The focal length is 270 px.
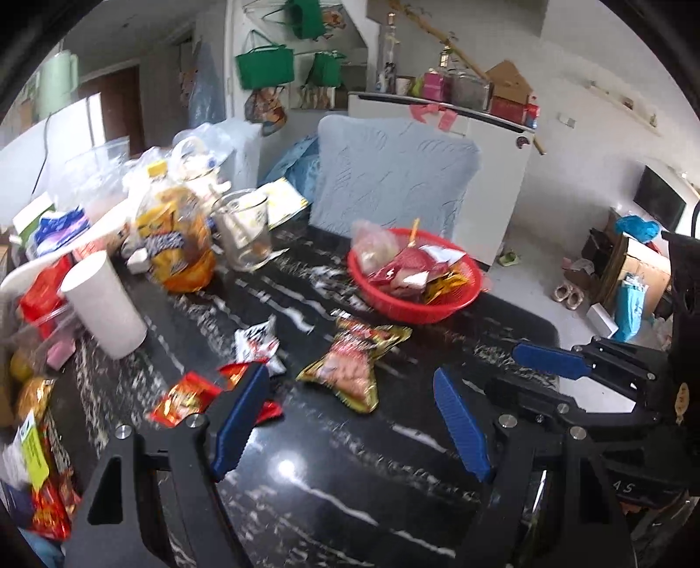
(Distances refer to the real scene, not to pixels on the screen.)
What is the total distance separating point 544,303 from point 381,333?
177.4 cm

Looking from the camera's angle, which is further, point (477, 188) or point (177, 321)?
point (477, 188)

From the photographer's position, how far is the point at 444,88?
1083 mm

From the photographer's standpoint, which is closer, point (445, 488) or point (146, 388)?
point (445, 488)

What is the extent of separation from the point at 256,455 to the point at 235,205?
1.131 ft

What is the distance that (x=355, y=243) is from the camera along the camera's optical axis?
32.9 centimetres

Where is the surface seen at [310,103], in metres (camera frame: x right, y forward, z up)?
(-0.344, 1.951, 1.736)

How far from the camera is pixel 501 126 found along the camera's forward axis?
106.9 centimetres

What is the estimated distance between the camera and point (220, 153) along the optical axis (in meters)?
0.56

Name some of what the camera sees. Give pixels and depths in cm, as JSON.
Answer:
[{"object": "red snack packets", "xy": [192, 396], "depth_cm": 21.9}, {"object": "white-and-red packet", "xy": [257, 345], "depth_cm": 26.0}]

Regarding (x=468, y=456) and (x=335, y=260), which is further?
(x=335, y=260)

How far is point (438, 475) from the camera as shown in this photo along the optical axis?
0.20m

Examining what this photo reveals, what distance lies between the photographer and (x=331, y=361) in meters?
0.24

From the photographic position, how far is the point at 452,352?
0.30 meters

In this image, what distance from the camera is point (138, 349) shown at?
0.27m

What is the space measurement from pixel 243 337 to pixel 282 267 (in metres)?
0.16

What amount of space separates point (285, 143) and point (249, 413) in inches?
92.46

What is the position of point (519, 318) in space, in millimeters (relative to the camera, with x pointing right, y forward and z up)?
(260, 351, -34)
